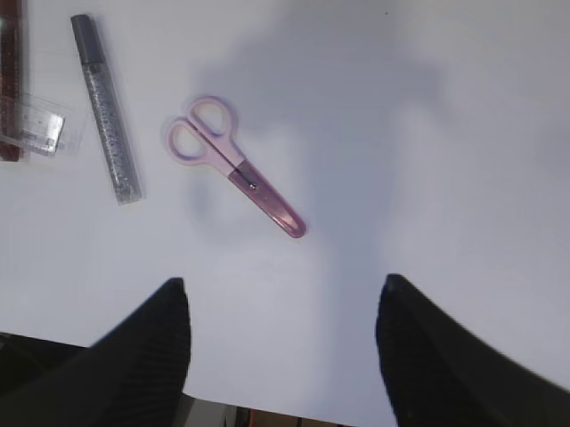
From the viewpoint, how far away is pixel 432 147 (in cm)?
31.5

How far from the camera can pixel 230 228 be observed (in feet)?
1.053

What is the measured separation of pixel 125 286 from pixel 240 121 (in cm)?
14.8

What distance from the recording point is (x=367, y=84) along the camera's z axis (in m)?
0.310

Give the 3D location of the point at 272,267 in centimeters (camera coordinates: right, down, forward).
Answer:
(-1.0, 5.2, 32.4)

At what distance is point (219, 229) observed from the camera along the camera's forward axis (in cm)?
32.1

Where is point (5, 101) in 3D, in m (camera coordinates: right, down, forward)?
(-0.191, -0.065, 0.300)

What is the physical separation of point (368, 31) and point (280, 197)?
13.1 centimetres

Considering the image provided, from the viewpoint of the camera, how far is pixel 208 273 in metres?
0.325

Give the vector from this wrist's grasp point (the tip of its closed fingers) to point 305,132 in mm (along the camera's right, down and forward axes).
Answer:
(15, -72, 192)

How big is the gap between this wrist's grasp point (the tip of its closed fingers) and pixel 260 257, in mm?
204

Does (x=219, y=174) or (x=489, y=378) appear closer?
(x=489, y=378)

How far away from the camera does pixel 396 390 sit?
10.5 centimetres

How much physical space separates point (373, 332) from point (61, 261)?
237mm

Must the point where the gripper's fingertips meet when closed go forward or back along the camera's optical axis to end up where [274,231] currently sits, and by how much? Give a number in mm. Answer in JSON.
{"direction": "forward", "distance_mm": 200}

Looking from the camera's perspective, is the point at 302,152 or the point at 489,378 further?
the point at 302,152

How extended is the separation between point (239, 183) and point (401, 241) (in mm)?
126

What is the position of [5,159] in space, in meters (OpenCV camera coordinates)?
(-0.195, -0.026, 0.306)

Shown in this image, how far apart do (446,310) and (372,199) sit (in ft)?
0.333

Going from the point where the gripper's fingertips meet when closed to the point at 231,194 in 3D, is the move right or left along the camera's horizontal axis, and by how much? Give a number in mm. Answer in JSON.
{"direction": "left", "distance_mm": 39}

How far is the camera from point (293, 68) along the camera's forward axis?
30.8 cm

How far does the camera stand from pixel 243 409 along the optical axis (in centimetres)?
34.3

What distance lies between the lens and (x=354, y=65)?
0.308 metres
